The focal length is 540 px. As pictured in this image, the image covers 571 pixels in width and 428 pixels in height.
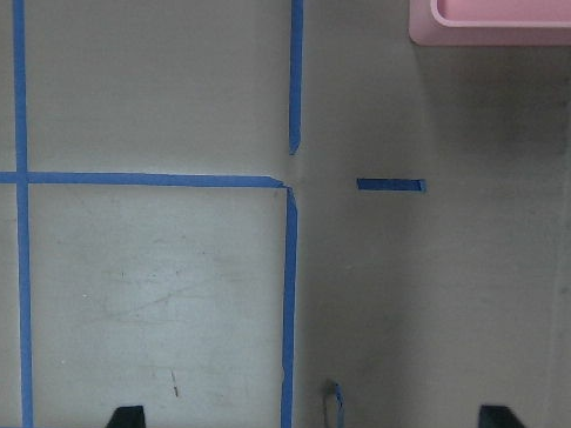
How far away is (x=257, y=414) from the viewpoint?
1.652 feet

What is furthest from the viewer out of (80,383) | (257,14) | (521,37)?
(80,383)

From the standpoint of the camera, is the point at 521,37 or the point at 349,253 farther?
the point at 349,253

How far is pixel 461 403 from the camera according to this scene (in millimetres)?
504

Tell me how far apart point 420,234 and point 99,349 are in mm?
310

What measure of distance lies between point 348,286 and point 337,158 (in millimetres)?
115

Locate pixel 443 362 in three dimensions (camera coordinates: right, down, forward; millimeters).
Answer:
(144, 136, 500)

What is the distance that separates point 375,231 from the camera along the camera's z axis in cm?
48.8

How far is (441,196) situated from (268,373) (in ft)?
0.732

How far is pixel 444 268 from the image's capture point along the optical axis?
1.611ft

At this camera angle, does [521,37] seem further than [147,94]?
No

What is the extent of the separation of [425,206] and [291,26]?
195 millimetres

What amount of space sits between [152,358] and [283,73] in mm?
283

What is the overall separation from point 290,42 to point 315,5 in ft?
0.123

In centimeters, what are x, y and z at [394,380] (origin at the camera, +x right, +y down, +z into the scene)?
(10.0, 15.3, 50.1)

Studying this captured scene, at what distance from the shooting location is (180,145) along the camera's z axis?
47.9 cm

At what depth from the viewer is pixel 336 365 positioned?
499 mm

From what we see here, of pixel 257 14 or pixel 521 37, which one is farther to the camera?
pixel 257 14

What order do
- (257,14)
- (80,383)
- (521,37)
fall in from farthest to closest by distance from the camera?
(80,383) > (257,14) > (521,37)

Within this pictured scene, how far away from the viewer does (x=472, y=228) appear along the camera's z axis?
1.600 feet

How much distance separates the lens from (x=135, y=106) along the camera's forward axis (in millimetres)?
476

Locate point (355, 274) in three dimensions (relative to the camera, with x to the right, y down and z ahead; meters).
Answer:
(0.063, 0.055, 0.491)

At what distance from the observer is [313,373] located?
500 mm
